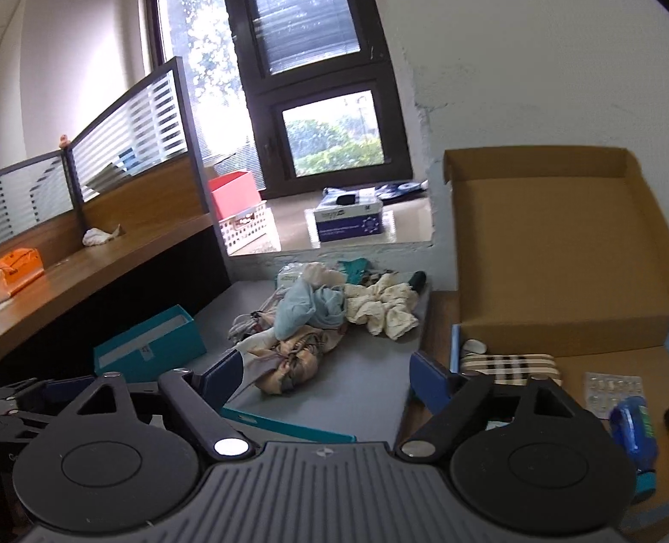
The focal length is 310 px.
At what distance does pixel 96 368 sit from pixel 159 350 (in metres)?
0.102

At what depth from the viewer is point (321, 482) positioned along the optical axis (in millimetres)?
47

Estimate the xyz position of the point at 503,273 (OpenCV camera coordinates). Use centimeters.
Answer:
(20.7, 0.2, 35.1)

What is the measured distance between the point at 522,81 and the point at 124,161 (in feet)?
2.849

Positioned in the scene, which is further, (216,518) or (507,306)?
(507,306)

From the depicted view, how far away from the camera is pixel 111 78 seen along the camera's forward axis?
136.7cm

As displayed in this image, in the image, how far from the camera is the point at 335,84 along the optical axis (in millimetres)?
1278

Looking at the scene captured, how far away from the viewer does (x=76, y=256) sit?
0.631 metres

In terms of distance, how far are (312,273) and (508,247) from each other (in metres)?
0.261

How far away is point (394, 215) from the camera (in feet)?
2.380

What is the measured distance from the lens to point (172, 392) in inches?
2.93

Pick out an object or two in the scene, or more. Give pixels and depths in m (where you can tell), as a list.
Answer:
- open cardboard box (562, 267): 0.323 m
- checked case (510, 365): 0.270 m
- blister pack (613, 391)
- blue bottle (634, 437)
- blue tissue box (350, 220): 0.611 m
- white basket (243, 226): 0.727 m

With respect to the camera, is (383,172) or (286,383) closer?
(286,383)

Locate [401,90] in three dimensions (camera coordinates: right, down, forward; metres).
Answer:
(0.289, -0.771, 1.176)

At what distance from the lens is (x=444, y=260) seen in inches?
20.51

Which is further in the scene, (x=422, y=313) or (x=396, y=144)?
(x=396, y=144)

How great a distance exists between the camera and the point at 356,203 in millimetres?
657

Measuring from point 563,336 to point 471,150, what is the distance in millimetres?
292
